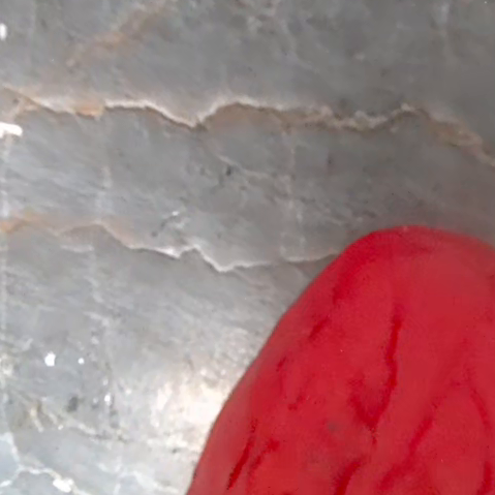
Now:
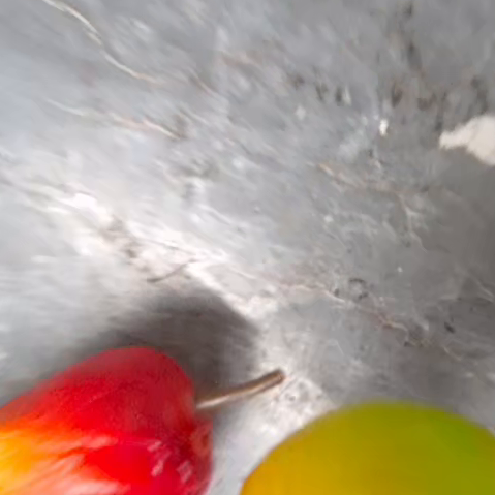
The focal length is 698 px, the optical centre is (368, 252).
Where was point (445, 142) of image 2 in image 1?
out of view
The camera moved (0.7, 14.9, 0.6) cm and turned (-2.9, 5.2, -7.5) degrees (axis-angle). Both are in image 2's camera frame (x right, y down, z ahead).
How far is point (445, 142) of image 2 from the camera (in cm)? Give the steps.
In image 1: out of view, so can't triangulate
Depth by eye: about 13.1 cm
